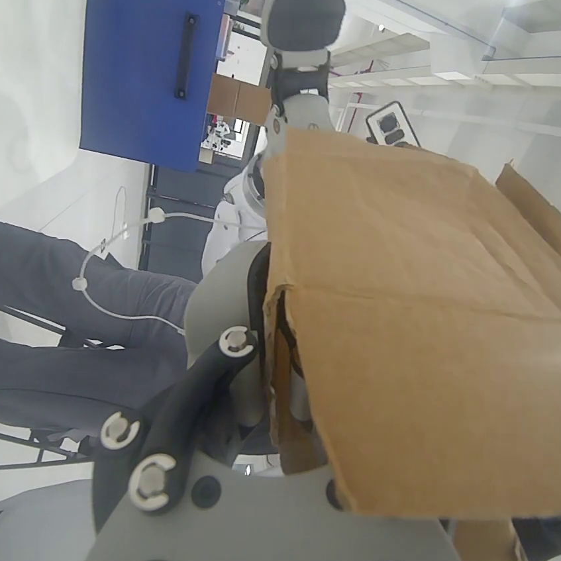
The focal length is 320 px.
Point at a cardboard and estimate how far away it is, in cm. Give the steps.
Location: (231, 97)
Edge pixels: (234, 117), (244, 82)
Size in the image = √((244 − 234)² + (117 − 82)²) = 36 px
Physical size ≈ 7.8 cm
Depth = focal length × physical size ÷ size in the image = 320 × 7.8 ÷ 36 = 69.3 cm
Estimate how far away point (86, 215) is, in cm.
257.8
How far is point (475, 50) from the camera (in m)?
5.237
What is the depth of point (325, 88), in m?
0.248
